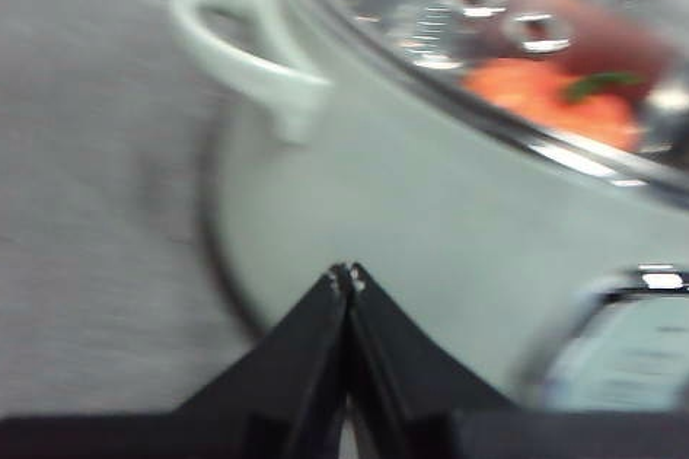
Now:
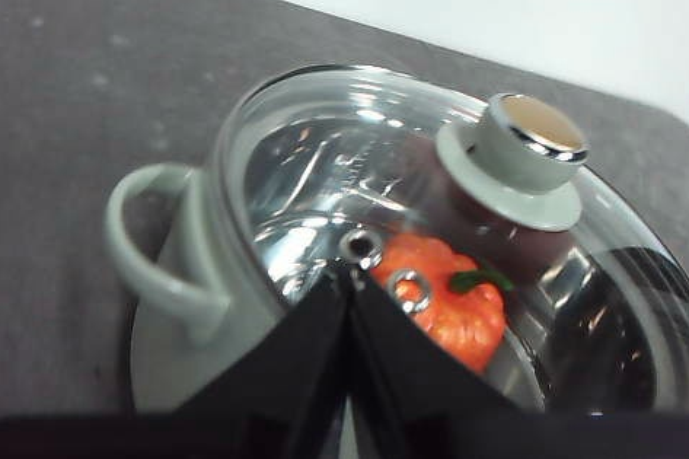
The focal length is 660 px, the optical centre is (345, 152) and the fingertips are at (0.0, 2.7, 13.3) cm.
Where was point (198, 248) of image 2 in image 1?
[281, 41]
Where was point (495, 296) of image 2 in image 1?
[617, 103]
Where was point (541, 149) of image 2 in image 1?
out of view
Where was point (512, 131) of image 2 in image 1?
out of view
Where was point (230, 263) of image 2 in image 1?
[322, 39]
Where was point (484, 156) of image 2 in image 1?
out of view
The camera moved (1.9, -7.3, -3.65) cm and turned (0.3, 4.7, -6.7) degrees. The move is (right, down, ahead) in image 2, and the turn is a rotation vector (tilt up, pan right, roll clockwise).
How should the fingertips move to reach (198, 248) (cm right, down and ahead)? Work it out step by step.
In image 1: (281, 41)
Lens distortion: small
With the camera's turn undone = (281, 41) rotated by (-0.3, -4.7, 6.7) degrees = (239, 33)
Parallax in y = 33 - 248 = -215 px
Pixels from centre = 33 - 152 = -119 px
Depth = (focal length * move down - pixels from centre * move ahead) / parallax = (660 * (-7.3) - (-119) * (-3.65)) / (-215) = (-4818 - 434.35) / (-215) = -5252.35 / (-215) = 24.4 cm
Right of the camera = (x - centre x) * depth / focal length = (198 - 345) * 24.4 / 660 = -5.4 cm
Down from the camera = (y - centre y) * depth / focal length = (248 - 152) * 24.4 / 660 = 3.5 cm
Offset = (right, down, depth) - fingertips = (-5.4, 3.5, 24.4) - (0.0, 2.7, 13.3) = (-5.4, 0.8, 11.1) cm
Between the fingers? no
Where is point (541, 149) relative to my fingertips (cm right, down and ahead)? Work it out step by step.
In image 1: out of view, so can't triangulate
Estimated depth ≈ 25.6 cm
Right of the camera = (x - centre x) * depth / focal length = (541 - 345) * 25.6 / 660 = 7.6 cm
Down from the camera = (y - centre y) * depth / focal length = (149 - 152) * 25.6 / 660 = -0.1 cm
Offset = (right, down, depth) - fingertips = (7.6, -0.1, 25.6) - (0.0, 2.7, 13.3) = (7.6, -2.8, 12.3) cm
Between the fingers? no
